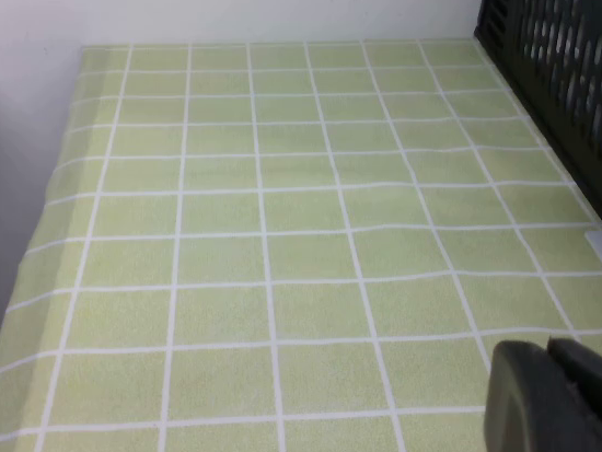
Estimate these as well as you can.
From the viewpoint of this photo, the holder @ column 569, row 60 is 44.3 cm away.
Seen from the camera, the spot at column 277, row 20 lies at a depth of 58.4 cm.
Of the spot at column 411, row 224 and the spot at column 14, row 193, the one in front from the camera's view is the spot at column 411, row 224.
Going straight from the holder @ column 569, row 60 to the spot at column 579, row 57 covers 1.1 cm.
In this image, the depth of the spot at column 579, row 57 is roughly 43.2 cm.
